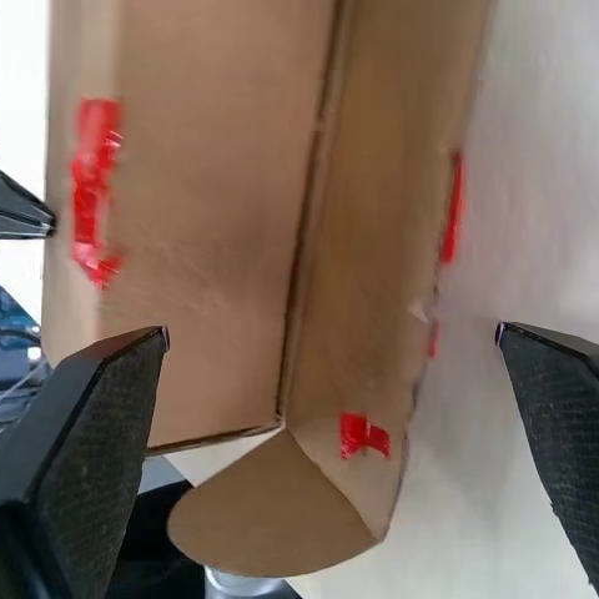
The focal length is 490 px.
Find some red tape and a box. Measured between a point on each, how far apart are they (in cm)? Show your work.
Red tape: at (91, 165), depth ≈ 10.7 cm
Box: at (272, 142), depth ≈ 12.6 cm
Gap in the image plane ≈ 3.9 cm
Depth gap = 12.6 − 10.7 = 1.9 cm
Total distance = √(gap in the image plane² + depth gap²) = √(3.9² + 1.9²) = 4.3 cm
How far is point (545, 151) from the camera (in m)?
0.102
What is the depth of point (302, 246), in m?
0.144
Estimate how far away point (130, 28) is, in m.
0.097
